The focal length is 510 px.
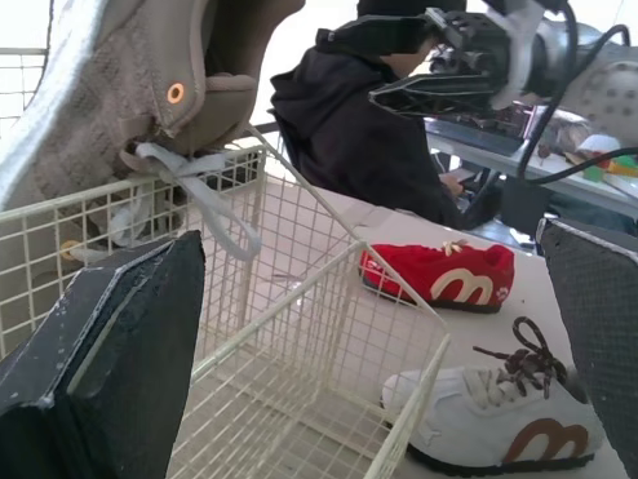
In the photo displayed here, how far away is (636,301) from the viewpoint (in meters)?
0.072

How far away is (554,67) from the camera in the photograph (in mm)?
339

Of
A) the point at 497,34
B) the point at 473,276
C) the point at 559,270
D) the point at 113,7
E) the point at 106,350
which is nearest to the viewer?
the point at 106,350

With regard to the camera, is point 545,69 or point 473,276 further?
point 473,276

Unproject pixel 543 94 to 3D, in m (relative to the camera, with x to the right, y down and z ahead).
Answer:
(0.159, -0.103, 0.355)

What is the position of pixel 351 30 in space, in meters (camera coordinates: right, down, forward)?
(0.024, -0.150, 0.357)

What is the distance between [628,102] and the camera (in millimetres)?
336

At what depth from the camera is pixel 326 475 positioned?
13.16 inches

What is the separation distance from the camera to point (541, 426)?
1.116 ft

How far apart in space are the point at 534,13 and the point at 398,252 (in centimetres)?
27.7

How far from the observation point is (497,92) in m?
0.338

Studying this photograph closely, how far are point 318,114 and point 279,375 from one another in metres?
0.706

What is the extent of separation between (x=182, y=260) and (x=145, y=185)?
14.1 centimetres

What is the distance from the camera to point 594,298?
8.3 cm

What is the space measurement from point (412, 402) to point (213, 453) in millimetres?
147

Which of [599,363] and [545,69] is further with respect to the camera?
[545,69]

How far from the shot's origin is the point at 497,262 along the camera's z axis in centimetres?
53.7

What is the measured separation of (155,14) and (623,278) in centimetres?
19.1

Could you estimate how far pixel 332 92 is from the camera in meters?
0.981

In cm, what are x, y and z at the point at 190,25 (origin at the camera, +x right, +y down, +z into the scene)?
(-5.0, -8.4, 19.4)

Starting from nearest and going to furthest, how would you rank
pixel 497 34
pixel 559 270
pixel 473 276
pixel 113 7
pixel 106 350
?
pixel 106 350, pixel 559 270, pixel 113 7, pixel 497 34, pixel 473 276

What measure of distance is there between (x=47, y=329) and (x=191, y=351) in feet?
0.102

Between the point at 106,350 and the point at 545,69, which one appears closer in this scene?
the point at 106,350
